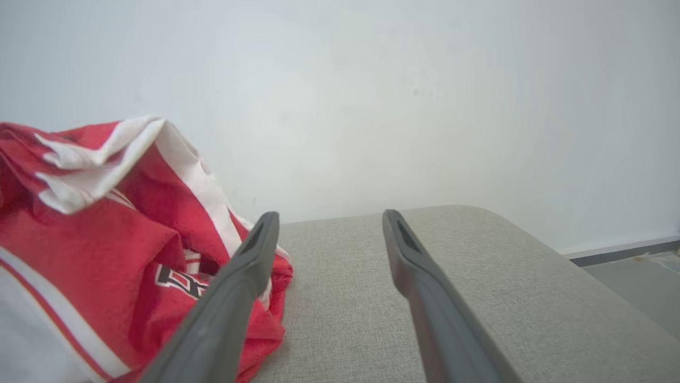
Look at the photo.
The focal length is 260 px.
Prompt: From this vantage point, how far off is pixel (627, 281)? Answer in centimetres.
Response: Roughly 68.3 cm from the viewpoint.

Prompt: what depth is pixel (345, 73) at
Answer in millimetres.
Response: 517 mm, roughly.

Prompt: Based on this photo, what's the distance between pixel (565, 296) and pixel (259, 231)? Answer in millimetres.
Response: roughly 334 mm

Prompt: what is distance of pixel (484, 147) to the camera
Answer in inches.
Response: I'd estimate 23.4 in.

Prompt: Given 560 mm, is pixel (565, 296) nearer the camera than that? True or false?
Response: true

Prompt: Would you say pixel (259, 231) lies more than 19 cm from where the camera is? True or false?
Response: false

